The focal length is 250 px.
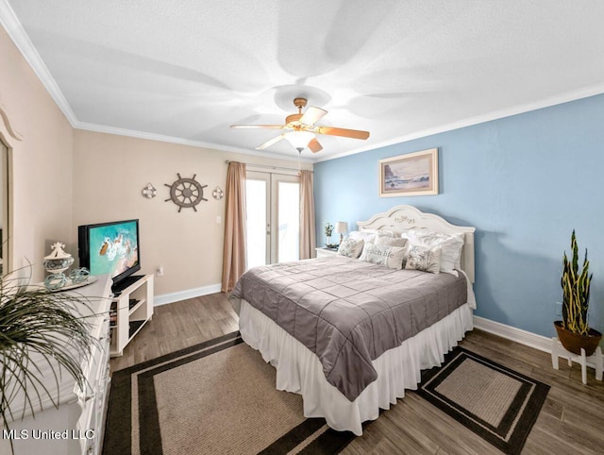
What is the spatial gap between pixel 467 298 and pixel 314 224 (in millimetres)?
3201

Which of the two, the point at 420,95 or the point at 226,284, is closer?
the point at 420,95

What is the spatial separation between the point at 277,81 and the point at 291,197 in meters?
3.15

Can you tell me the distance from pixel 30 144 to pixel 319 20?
7.50 ft

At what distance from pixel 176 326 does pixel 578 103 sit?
4.90 meters

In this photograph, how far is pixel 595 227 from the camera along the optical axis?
232 centimetres

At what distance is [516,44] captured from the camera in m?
1.70

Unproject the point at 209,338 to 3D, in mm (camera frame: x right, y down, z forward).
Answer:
(-1050, 1266, 2852)

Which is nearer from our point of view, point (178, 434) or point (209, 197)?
point (178, 434)

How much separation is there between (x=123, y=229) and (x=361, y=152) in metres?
3.80

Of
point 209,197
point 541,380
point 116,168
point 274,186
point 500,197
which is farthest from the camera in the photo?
point 274,186

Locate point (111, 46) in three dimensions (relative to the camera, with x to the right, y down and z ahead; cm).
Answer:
(-131, -125, 173)

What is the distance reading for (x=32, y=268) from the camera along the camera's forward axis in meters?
1.98

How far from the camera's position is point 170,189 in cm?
386

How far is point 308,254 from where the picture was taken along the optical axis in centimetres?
532

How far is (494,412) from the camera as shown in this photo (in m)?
1.81

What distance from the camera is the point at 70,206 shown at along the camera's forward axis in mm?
3084

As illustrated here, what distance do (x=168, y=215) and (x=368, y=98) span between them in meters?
3.25

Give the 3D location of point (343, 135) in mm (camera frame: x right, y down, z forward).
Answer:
(400, -875, 2377)

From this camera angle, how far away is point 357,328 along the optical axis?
65.2 inches

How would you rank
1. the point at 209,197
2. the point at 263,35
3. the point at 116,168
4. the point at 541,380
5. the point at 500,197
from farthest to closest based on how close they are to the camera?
the point at 209,197
the point at 116,168
the point at 500,197
the point at 541,380
the point at 263,35

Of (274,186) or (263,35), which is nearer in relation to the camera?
(263,35)

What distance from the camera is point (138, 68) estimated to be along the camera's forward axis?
77.8 inches
